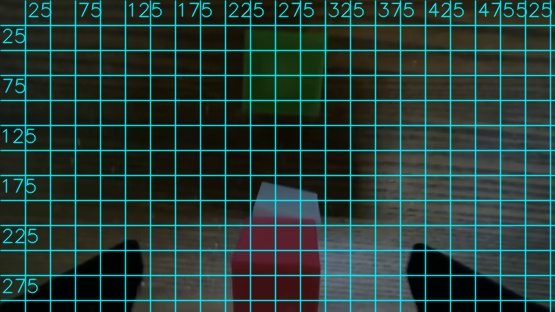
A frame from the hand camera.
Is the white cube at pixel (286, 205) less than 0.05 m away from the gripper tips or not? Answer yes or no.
Yes
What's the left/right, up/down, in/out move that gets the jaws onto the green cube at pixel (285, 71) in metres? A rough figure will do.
Right: 0.00 m, then up: 0.06 m, then forward: 0.02 m
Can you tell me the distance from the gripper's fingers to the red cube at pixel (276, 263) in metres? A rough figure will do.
0.02 m
